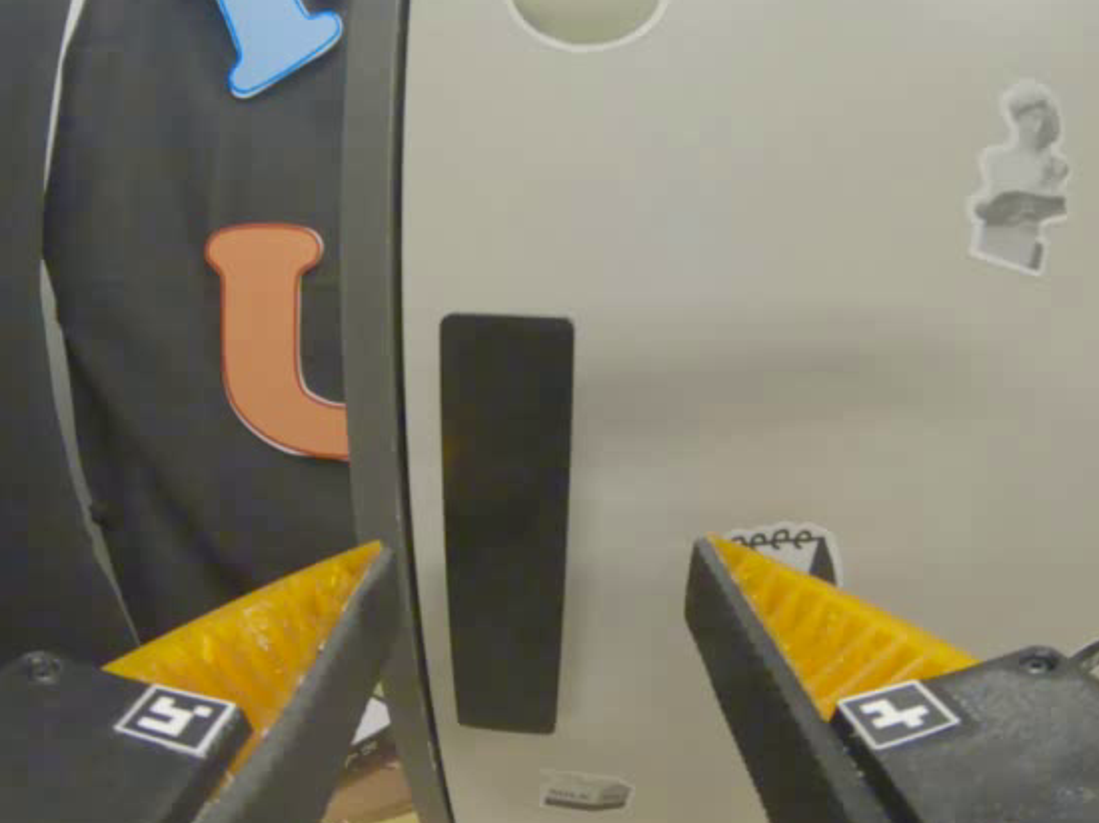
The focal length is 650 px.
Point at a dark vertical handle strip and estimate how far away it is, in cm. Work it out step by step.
Pixel: (508, 520)
Opposite edges: (444, 524), (568, 524)
Size in the image = 568 - 444 = 124 px
Physical size: about 3.6 cm
Distance = focal length * physical size / size in the image = 650 * 3.6 / 124 = 18.9 cm
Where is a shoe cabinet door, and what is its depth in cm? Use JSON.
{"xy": [848, 374], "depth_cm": 17.0}
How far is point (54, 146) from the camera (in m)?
0.740
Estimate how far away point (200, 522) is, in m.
0.758
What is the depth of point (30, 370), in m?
0.696
